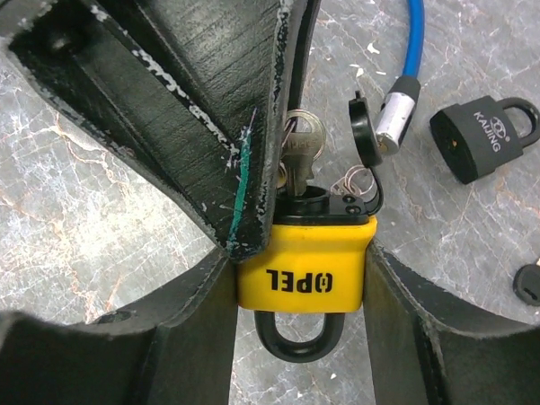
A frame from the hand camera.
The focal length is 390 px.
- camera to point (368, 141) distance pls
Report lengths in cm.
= 11.5
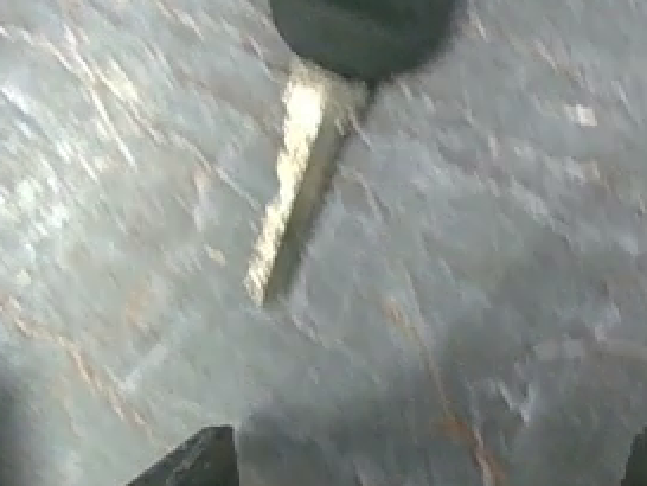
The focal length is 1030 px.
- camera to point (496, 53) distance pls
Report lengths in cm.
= 15.1
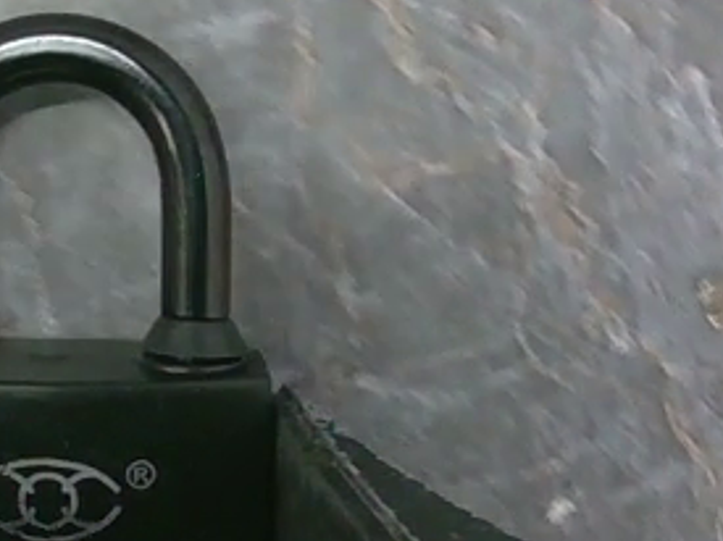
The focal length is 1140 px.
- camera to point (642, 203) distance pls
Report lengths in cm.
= 16.4
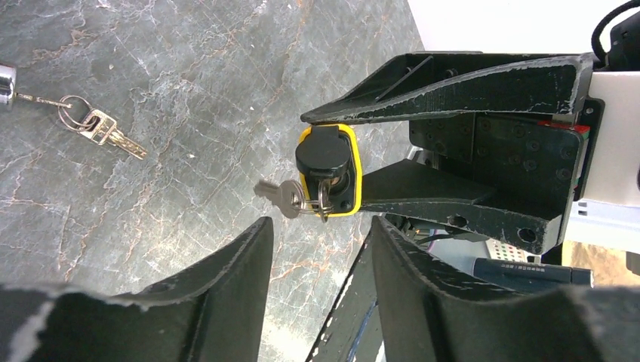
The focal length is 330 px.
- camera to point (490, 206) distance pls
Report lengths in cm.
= 16.5
